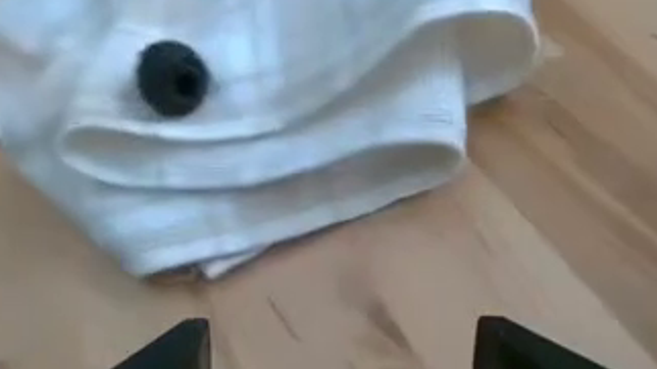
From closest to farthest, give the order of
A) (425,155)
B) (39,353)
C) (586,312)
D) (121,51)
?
1. (586,312)
2. (425,155)
3. (39,353)
4. (121,51)

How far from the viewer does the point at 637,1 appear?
0.691ft

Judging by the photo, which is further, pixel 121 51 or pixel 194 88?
pixel 121 51

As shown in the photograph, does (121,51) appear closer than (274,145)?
No

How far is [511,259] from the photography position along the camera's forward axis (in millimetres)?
176

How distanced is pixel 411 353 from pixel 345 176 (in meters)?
0.055

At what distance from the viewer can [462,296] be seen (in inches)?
6.86

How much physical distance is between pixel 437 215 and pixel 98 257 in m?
0.119

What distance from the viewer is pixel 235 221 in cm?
20.4

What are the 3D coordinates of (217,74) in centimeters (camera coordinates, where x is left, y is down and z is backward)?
(3.8, -3.7, -22.8)

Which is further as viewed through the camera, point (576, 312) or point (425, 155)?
point (425, 155)

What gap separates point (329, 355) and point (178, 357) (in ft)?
0.318

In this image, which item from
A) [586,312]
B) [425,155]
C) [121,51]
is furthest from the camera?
[121,51]

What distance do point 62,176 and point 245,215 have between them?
71mm

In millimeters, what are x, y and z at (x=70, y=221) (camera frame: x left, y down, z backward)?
(97, 14, -243)

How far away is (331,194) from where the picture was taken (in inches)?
7.85

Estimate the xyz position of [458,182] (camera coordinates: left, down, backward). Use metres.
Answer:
(-0.037, 0.000, -0.195)

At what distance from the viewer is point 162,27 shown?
0.848ft

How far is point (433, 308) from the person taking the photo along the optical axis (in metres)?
0.175

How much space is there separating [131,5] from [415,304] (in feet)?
0.567

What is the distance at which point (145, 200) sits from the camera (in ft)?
0.692

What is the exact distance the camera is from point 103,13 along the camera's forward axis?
29.0 centimetres

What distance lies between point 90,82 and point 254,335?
4.13 inches
